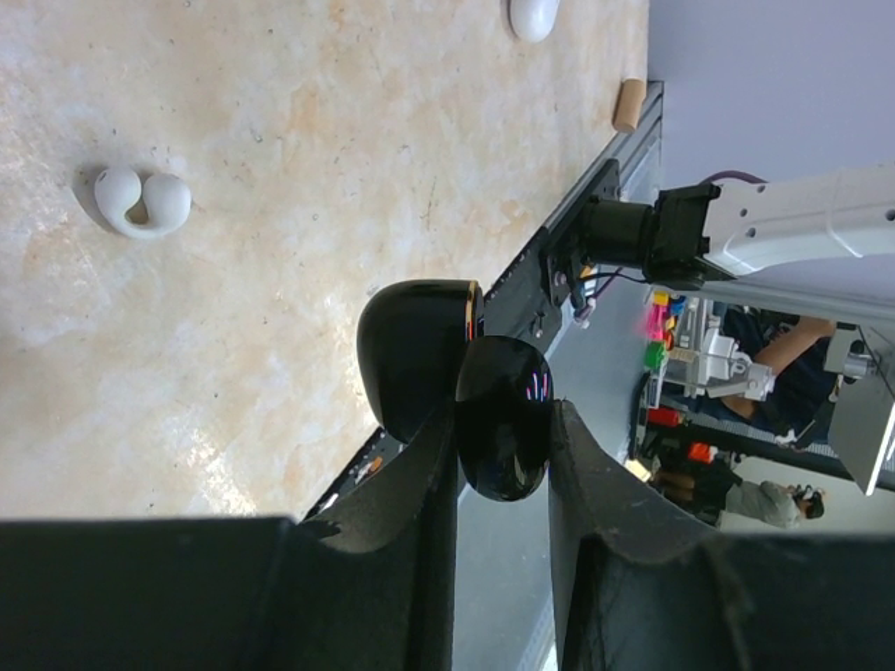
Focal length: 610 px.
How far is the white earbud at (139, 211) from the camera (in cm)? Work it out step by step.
True span ≈ 1.8 cm
Endpoints: (134, 238), (145, 183)
Span in the image = √((145 - 134)² + (238 - 183)²) = 56 px
Distance from the camera = focal length · true span / span in the image = 610 · 1.8 / 56 = 19.6 cm
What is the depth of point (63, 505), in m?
0.196
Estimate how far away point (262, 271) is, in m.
0.252
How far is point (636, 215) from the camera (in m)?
0.556
